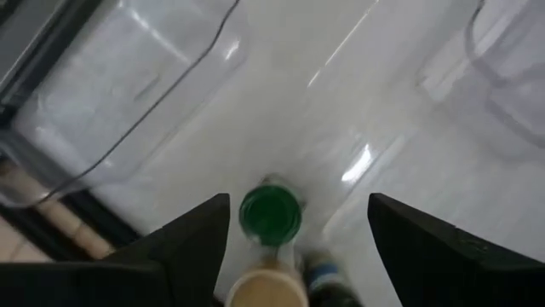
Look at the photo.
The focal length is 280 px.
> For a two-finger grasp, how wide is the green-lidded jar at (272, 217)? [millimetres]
45 mm
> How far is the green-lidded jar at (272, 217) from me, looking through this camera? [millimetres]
194 mm
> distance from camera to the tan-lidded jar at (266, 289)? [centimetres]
19.0 cm
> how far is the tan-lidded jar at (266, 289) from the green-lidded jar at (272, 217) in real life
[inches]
2.0 in
